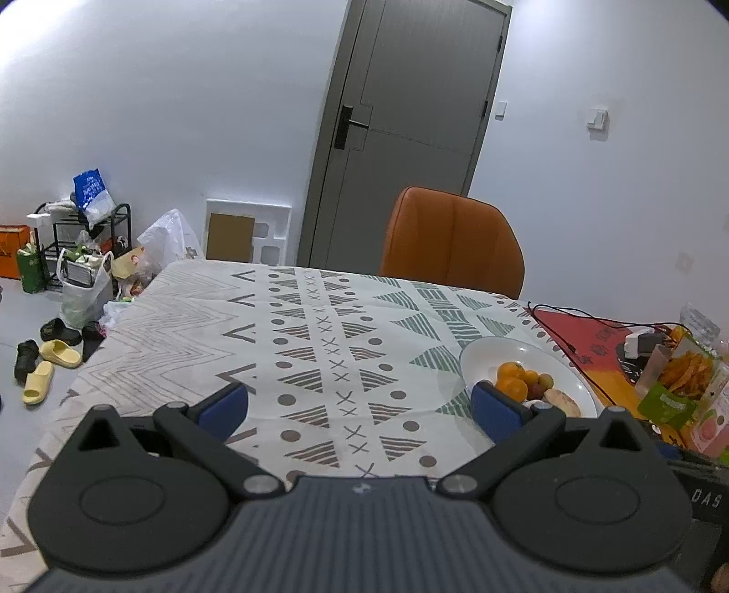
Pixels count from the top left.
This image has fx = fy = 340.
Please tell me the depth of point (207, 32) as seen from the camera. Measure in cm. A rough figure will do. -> approximately 114 centimetres
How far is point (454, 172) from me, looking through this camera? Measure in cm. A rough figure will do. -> approximately 176 centimetres
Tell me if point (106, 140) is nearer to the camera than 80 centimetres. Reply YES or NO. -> NO
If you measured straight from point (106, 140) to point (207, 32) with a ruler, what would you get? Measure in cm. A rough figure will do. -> approximately 78 centimetres
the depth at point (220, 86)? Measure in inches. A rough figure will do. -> approximately 52 inches
